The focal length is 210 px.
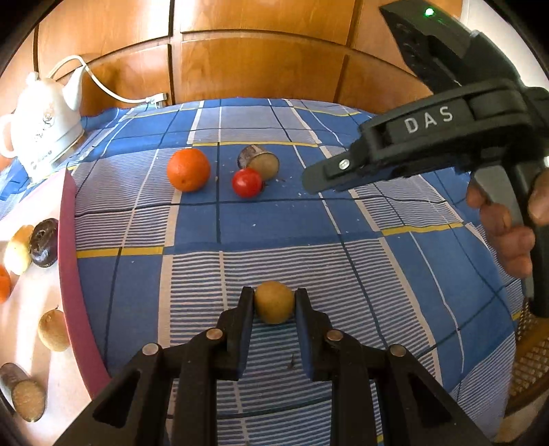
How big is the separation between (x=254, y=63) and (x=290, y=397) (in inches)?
20.55

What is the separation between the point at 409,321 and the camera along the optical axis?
0.121m

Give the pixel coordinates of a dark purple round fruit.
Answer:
(44, 241)

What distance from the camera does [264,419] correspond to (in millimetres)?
79

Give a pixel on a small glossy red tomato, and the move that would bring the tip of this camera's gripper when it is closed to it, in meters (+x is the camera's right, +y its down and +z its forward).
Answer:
[247, 182], offset (-0.020, -0.082, 0.038)

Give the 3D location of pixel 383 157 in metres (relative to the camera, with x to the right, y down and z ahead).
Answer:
(0.045, -0.033, 0.073)

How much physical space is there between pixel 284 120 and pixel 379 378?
351mm

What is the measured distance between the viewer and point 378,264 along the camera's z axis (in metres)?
0.152

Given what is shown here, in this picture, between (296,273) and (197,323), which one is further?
(296,273)

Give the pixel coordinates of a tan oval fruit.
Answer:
(53,329)

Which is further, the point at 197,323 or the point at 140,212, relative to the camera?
the point at 140,212

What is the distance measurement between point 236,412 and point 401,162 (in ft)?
0.464

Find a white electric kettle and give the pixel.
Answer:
(45,123)

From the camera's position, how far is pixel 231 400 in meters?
0.084

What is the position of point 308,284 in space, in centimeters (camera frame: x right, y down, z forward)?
(2.4, 3.0, 13.6)

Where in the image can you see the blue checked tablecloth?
(275, 239)

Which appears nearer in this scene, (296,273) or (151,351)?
(151,351)

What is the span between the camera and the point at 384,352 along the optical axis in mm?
68

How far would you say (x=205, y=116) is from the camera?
292mm

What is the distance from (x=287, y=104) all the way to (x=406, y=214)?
0.317 metres

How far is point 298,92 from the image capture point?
409 millimetres

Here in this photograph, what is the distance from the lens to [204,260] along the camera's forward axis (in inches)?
5.39
